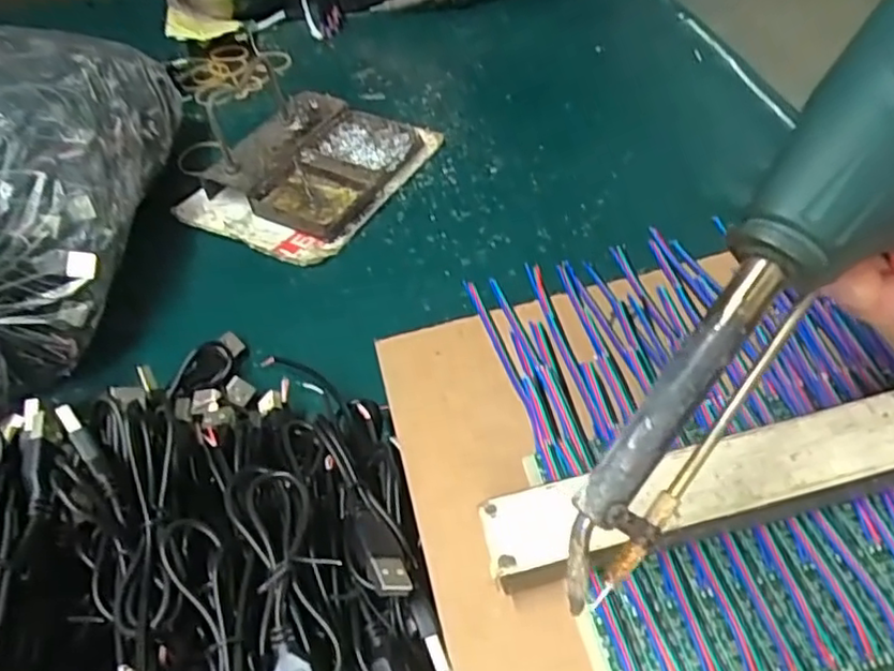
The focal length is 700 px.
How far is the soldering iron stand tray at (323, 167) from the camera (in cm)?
46.2
